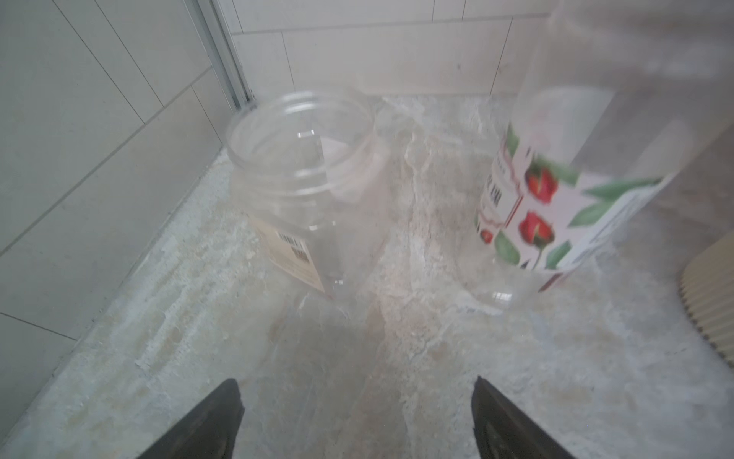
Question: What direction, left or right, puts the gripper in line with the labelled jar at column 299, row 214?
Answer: Relative to the end effector, the labelled jar at column 299, row 214 falls on the left.

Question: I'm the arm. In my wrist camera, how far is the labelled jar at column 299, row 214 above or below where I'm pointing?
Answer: To bring the jaws onto the labelled jar at column 299, row 214 vertically in the wrist view, the gripper should travel 1.5 inches up.

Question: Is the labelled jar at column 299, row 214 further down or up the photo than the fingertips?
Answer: The labelled jar at column 299, row 214 is further up in the photo.

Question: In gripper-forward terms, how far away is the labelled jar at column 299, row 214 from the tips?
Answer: The fingertips would draw level with the labelled jar at column 299, row 214 after a forward move of 2.5 inches.

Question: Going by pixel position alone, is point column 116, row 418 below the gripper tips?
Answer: Yes.

